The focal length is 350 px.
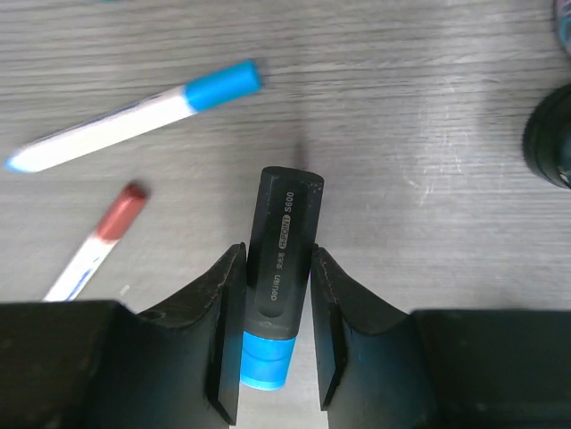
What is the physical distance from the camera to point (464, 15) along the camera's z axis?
0.128 m

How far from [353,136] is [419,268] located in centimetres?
7.1

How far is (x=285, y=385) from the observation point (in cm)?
20.3

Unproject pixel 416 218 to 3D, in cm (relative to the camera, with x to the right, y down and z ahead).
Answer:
(5.9, 0.2, 15.8)

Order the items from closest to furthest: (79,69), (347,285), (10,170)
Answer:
(347,285) → (79,69) → (10,170)

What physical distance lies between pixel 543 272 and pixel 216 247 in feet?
0.512

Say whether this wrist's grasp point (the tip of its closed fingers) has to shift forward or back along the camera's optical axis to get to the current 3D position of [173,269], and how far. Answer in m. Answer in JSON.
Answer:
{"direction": "forward", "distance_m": 0.033}

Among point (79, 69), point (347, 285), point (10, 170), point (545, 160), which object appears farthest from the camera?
point (10, 170)

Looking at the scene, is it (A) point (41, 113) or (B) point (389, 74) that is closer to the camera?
(B) point (389, 74)

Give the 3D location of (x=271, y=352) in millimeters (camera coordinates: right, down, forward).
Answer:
(-6, 58, 147)

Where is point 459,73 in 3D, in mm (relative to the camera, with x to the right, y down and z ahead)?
(67, -55, 135)

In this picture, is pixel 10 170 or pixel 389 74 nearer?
pixel 389 74

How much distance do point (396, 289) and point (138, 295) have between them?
137mm

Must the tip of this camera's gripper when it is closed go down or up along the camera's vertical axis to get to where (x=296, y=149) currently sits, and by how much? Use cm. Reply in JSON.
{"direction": "up", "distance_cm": 4.6}

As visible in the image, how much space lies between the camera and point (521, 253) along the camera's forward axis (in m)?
0.159

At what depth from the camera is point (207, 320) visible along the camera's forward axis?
2.90 inches

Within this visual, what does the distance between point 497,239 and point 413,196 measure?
4.4 cm

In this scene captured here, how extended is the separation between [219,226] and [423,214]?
0.096 meters

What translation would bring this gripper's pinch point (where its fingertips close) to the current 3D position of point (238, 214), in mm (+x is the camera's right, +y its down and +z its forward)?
(-20, -18, 18)

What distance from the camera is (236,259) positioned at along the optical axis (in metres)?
0.127

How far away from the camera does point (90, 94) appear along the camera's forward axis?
0.154 meters

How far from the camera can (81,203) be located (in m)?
0.174

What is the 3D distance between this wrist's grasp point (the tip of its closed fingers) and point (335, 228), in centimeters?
3.2

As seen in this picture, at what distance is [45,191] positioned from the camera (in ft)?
0.571

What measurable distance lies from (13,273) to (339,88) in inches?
7.93

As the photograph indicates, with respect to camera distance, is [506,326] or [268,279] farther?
[268,279]

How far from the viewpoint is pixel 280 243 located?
0.444 feet
